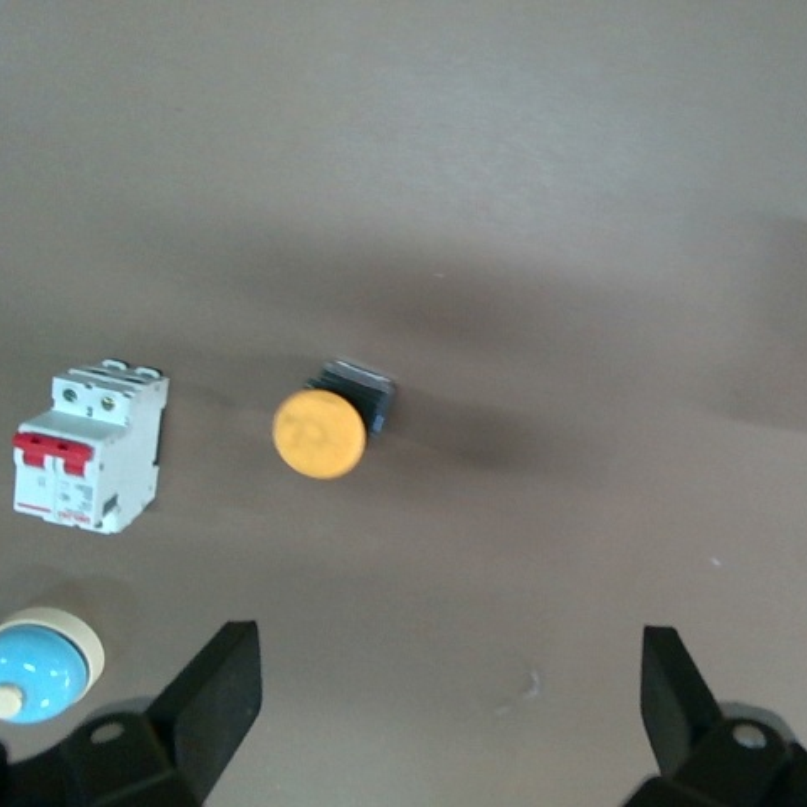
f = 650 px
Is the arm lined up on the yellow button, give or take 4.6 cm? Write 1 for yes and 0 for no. 0
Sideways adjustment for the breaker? Left 17.4 cm.
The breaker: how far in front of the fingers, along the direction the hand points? 13.0 cm.
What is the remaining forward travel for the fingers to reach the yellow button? 12.0 cm.
